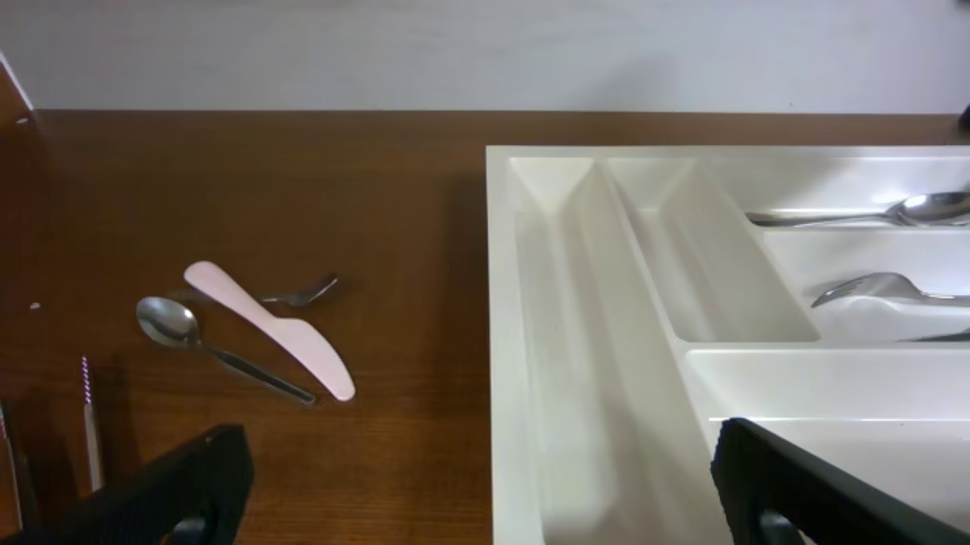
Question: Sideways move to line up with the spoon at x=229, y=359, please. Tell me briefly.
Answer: Around 158 mm to the left.

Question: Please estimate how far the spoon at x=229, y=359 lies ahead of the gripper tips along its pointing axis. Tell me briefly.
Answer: 176 mm forward.

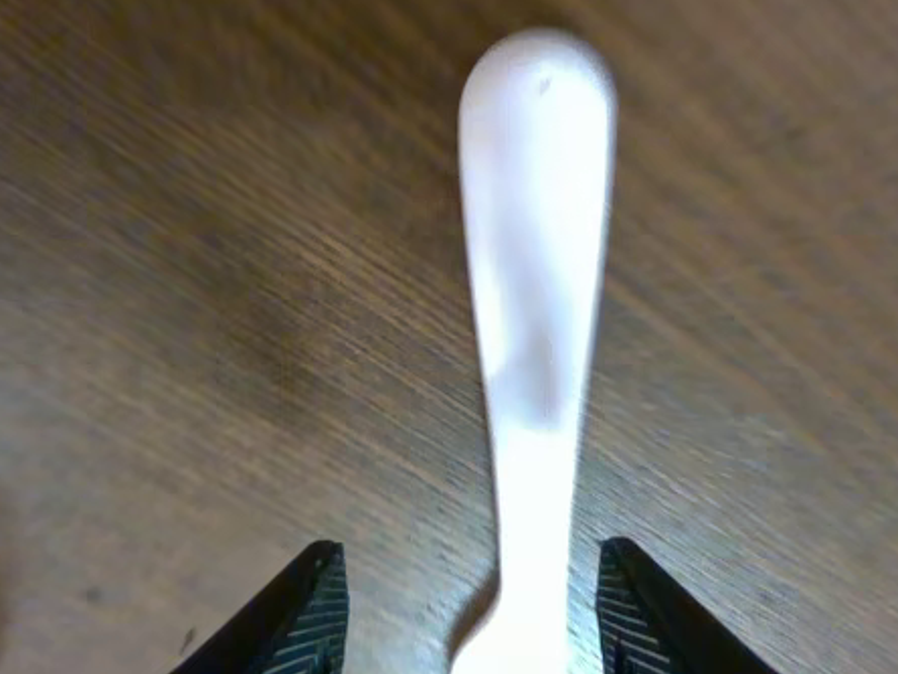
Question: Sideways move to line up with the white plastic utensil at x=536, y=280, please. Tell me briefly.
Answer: Around 10 mm to the right.

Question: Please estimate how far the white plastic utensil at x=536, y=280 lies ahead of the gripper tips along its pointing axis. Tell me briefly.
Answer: 28 mm forward.

